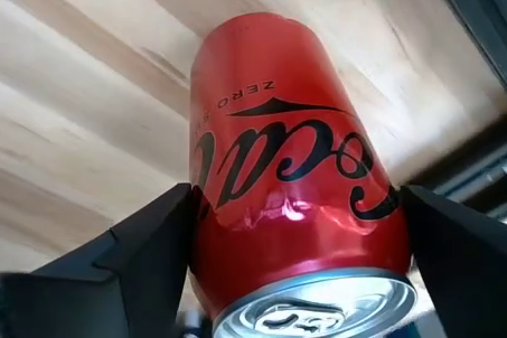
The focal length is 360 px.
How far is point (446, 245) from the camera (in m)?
0.08
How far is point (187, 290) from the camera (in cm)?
30.8
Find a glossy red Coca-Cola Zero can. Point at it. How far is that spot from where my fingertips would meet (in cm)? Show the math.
Where the fingertips would meet: pixel (308, 197), depth ≈ 10.9 cm
Glossy red Coca-Cola Zero can: pixel (302, 255), depth ≈ 7.8 cm
Forward = object depth - fingertip depth = 7.8 - 10.9 = -3.1 cm
Right of the fingertips ≈ -0.4 cm
Down from the fingertips ≈ 0.7 cm
Straight-line distance = √(forward² + right² + down²) = √((-3.1)² + (-0.4)² + 0.7²) = 3.2 cm
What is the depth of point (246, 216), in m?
0.08
